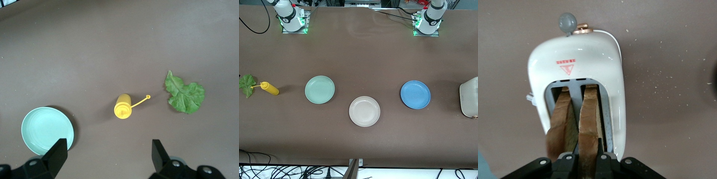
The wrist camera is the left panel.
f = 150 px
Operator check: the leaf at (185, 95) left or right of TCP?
right
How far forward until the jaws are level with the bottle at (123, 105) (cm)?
about 21.7 cm
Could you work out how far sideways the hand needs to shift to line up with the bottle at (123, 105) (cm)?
right by 2.1 cm
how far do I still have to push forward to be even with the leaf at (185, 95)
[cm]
about 34.1 cm
